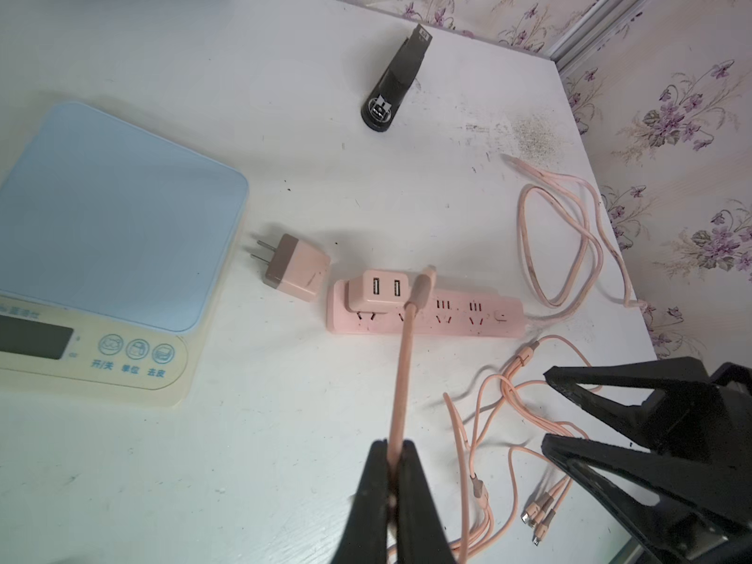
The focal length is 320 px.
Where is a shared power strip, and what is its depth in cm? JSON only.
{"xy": [464, 314], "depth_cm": 33.1}
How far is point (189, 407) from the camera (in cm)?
23.2
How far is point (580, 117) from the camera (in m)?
0.655
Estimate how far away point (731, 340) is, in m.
0.514
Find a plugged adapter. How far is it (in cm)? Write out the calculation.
Location: (298, 265)
Edge pixels: (277, 289), (300, 240)
Size in the image = sqrt((300 - 277)^2 + (289 - 240)^2) = 54 px
Physical size: about 4.3 cm
Depth = focal length * physical size / size in the image = 320 * 4.3 / 54 = 25.5 cm
